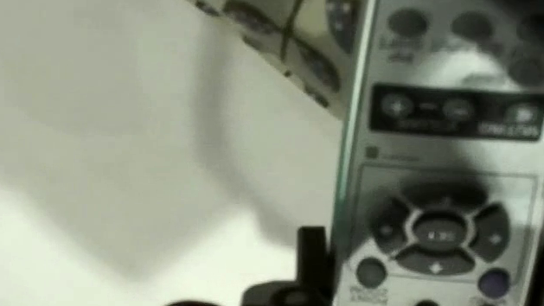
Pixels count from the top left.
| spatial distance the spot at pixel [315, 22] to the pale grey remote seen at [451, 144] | 0.050 m |
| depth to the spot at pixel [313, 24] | 0.162 m |
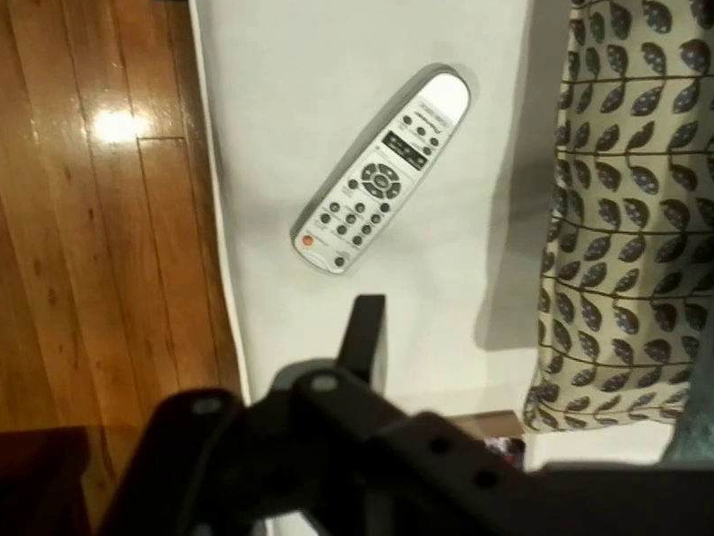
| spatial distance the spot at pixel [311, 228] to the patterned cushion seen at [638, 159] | 0.233 m |
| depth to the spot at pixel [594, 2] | 0.368 m |
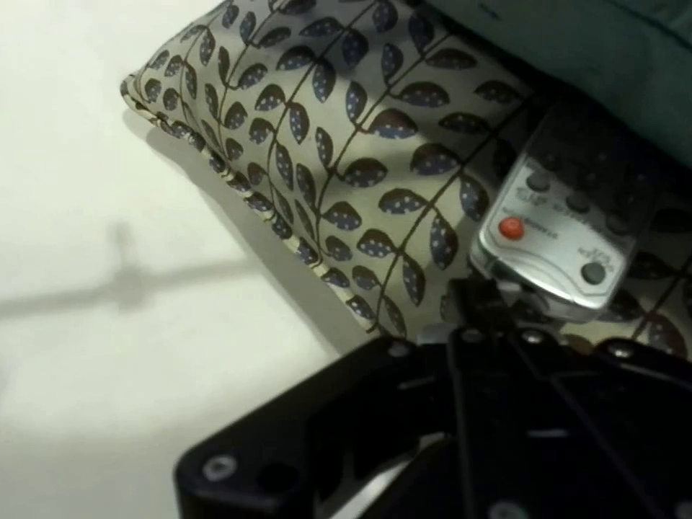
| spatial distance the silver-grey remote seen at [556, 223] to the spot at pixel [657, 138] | 0.039 m |
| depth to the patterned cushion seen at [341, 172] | 0.234 m |
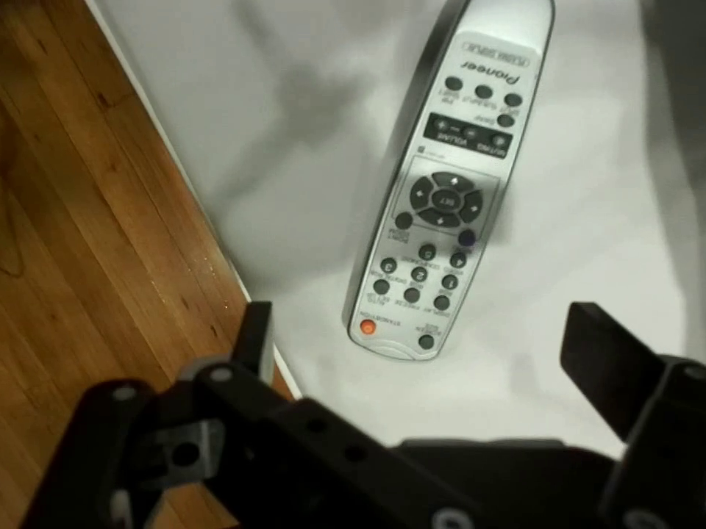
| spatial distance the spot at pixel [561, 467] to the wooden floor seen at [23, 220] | 0.899 m |
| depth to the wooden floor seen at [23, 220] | 0.801 m |
